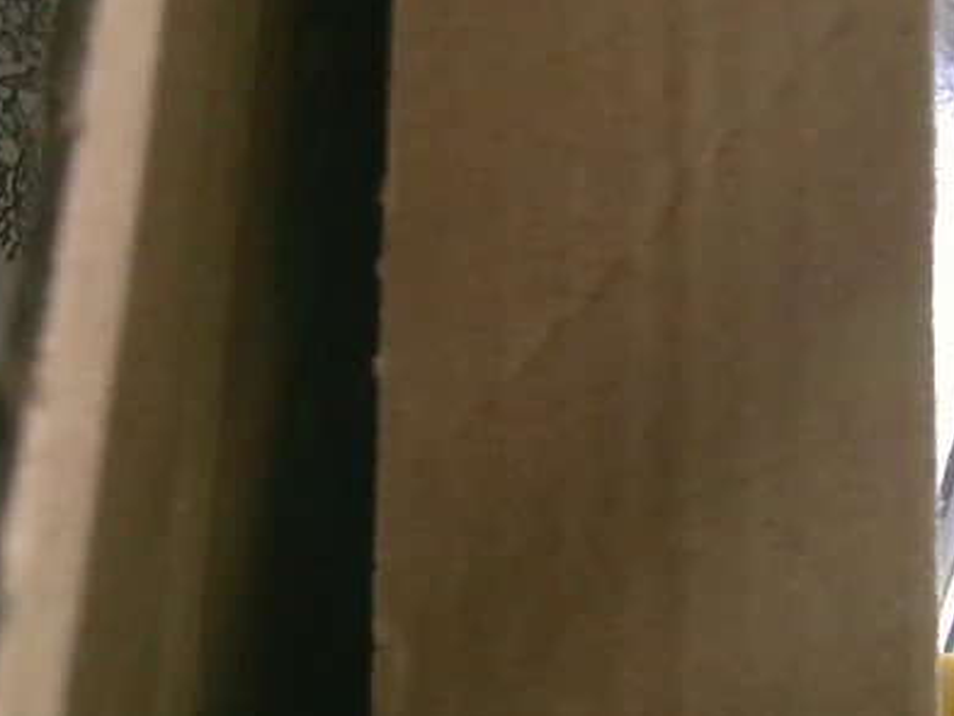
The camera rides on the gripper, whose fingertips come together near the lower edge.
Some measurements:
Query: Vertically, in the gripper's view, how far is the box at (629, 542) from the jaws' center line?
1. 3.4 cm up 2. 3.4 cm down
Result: 1
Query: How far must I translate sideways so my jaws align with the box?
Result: 0.3 cm to the right
